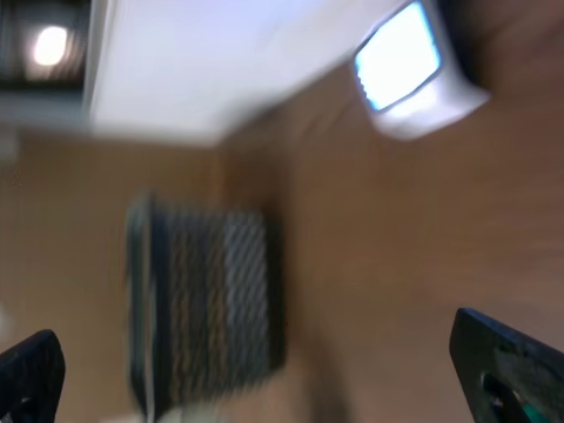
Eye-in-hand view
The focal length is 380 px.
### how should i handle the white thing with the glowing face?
grip its sides gently, keep off the lit face

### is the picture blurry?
yes, quite blurry

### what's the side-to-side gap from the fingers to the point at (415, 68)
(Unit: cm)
17.1 right

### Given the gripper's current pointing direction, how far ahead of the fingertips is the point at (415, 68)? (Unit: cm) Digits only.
34.0

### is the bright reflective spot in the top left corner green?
no, it's white

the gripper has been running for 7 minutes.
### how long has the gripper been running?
it's been running for 7 minutes.

